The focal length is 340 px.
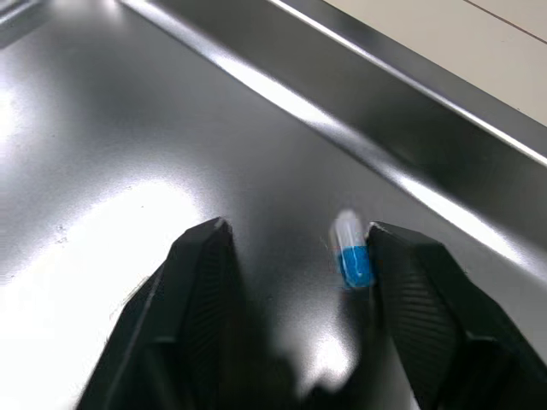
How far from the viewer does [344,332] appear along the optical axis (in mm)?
96

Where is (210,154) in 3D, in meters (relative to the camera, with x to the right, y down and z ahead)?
(-0.022, -0.018, 0.116)

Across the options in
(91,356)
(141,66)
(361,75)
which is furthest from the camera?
(141,66)

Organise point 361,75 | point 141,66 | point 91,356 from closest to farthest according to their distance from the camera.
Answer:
point 91,356 < point 361,75 < point 141,66

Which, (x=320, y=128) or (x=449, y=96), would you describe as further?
(x=320, y=128)

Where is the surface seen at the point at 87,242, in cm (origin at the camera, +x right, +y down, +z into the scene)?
(-5.7, 1.1, 10.1)

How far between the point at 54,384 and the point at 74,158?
0.069m

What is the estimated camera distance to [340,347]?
0.309 ft

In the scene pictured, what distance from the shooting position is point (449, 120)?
10.2 cm

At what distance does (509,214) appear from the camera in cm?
10.4

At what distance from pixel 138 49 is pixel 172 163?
5.7 cm

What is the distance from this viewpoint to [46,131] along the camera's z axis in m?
0.115

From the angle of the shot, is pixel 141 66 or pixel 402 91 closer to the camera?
pixel 402 91

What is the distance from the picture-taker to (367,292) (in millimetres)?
101

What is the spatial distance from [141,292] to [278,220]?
49mm

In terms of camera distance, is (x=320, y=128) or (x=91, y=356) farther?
(x=320, y=128)

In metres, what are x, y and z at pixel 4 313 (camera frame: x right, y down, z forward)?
(-0.075, 0.029, 0.091)

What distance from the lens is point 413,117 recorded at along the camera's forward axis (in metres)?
0.108

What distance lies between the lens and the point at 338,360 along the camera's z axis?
0.093m

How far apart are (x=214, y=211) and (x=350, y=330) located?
2.18 inches

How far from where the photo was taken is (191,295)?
0.064 meters

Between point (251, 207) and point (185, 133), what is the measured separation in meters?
0.037

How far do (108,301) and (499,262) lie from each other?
0.402ft
